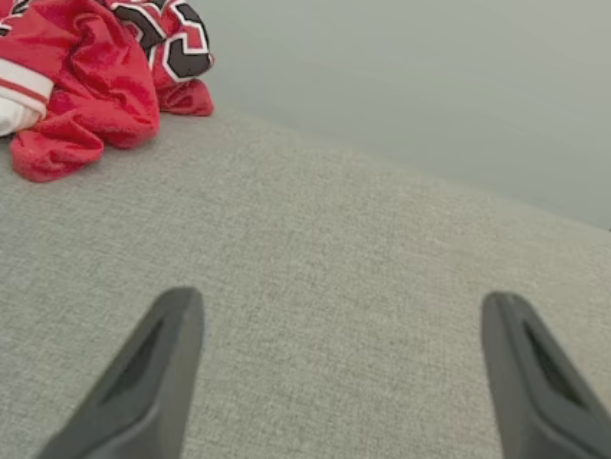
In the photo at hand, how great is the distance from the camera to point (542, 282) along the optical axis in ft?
1.205

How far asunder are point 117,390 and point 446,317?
24.6 cm

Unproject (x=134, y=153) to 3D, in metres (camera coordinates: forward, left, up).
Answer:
(0.376, 0.091, 0.041)

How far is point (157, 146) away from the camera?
392 mm

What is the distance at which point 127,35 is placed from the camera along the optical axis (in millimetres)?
406

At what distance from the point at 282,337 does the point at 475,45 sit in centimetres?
52.4

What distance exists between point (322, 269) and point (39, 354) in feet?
0.433

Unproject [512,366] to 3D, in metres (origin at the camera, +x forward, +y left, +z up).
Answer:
(0.088, -0.026, -0.017)

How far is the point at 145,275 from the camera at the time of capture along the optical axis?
0.943ft

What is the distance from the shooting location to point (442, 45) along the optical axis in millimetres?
717

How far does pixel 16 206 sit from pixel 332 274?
5.64 inches

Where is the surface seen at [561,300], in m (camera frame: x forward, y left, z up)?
(0.355, -0.131, -0.036)

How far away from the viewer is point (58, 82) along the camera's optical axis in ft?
1.224

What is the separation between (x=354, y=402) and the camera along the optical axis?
0.255 meters

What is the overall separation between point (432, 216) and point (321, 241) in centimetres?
8.9

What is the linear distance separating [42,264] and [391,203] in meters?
0.200

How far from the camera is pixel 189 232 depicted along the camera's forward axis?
322 mm

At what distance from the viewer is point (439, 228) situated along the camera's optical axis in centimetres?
39.1
